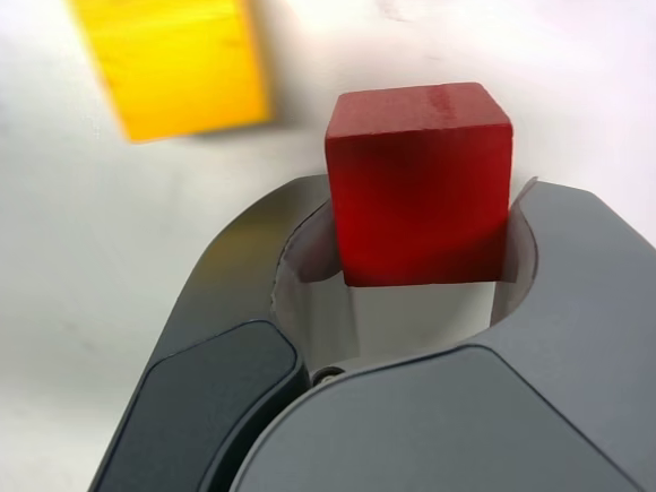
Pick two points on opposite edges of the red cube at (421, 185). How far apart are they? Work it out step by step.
Actual size ≈ 3.8 cm
Opposite edges: (331, 191), (510, 180)
Size in pixels = √((510 − 331)² + (191 − 180)²) = 179 px
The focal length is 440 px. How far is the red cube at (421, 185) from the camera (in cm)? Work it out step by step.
Distance from the camera = focal length × actual size / size in pixels = 440 × 3.8 / 179 = 9.3 cm
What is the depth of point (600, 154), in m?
0.176
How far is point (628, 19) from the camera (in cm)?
15.1
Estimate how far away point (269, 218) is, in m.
0.106
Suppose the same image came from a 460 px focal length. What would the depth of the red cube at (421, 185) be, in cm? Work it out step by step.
Distance from the camera = focal length × actual size / size in pixels = 460 × 3.8 / 179 = 9.8 cm
